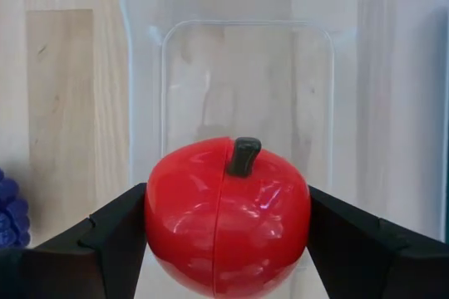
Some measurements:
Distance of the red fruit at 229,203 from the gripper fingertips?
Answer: 0.030 metres
